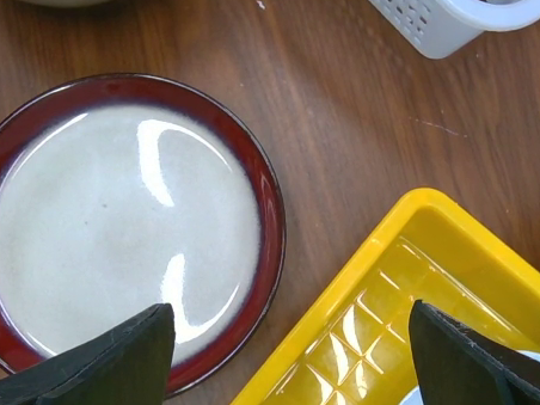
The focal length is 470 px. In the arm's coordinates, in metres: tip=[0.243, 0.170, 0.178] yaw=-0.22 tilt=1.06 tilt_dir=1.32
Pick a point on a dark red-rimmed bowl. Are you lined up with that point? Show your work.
Dark red-rimmed bowl: pixel (74, 97)
Spot straight below the gripper: (277, 328)
Gap right in the picture ≈ -0.130 m
Gap up in the picture ≈ 0.141 m
Picture right, in the arm's axes = (cos(yaw), sin(yaw)) = (cos(-0.22), sin(-0.22)) = (0.976, -0.218)
Picture up, in the arm's axes = (-sin(yaw), cos(yaw)) = (0.218, 0.976)
Move = gap right · picture right + gap up · picture up = -0.130 · (0.976, -0.218) + 0.141 · (0.218, 0.976) = (-0.096, 0.166) m
Goal = tip + move = (0.243, 0.170) + (-0.096, 0.166) = (0.147, 0.336) m
Length of the move = √((-0.096)² + 0.166²) = 0.192 m
Lined up (within 0.02 m)? 0.192 ≥ 0.02, so no
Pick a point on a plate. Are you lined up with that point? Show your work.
Plate: pixel (122, 195)
Spot straight below the gripper: (277, 328)
Gap right in the picture ≈ -0.099 m
Gap up in the picture ≈ 0.082 m
Picture right, in the arm's axes = (cos(yaw), sin(yaw)) = (cos(-0.22), sin(-0.22)) = (0.976, -0.218)
Picture up, in the arm's axes = (-sin(yaw), cos(yaw)) = (0.218, 0.976)
Move = gap right · picture right + gap up · picture up = -0.099 · (0.976, -0.218) + 0.082 · (0.218, 0.976) = (-0.079, 0.102) m
Goal = tip + move = (0.243, 0.170) + (-0.079, 0.102) = (0.164, 0.272) m
Length of the move = √((-0.079)² + 0.102²) = 0.129 m
Lined up (within 0.02 m)? 0.129 ≥ 0.02, so no
